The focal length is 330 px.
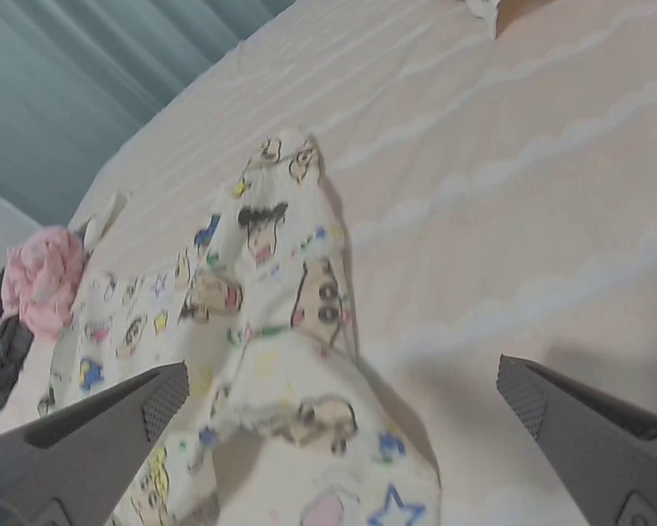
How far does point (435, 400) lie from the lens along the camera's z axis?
0.13 m

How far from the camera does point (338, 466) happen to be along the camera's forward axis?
0.14 metres

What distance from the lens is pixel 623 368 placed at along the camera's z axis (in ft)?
0.31

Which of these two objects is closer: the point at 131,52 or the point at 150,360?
the point at 150,360

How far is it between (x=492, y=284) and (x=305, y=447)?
0.11 metres

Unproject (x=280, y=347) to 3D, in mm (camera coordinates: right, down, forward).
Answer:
(-25, 45, 177)

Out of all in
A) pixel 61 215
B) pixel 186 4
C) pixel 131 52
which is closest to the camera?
pixel 186 4

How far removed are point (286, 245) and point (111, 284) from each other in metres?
0.33

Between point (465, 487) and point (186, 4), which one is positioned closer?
point (465, 487)

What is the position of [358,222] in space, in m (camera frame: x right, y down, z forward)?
(0.019, -0.025, 0.207)

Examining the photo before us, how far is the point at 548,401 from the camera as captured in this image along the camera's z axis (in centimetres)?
7.1

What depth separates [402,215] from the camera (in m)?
0.19

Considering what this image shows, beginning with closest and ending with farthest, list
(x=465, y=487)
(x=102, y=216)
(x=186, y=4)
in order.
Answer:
1. (x=465, y=487)
2. (x=102, y=216)
3. (x=186, y=4)

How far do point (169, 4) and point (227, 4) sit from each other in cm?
25.8

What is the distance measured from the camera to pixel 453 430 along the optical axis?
0.387 ft

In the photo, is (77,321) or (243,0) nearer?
(77,321)

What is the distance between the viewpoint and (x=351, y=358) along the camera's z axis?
16.3 centimetres

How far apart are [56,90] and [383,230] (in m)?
2.01

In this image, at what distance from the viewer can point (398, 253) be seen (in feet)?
0.58

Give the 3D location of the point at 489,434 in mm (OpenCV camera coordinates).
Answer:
(58, 65, 111)

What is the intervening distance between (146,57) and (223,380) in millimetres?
1624

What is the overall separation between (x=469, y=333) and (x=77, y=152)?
2246 millimetres

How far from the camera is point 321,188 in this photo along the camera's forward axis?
0.23 meters
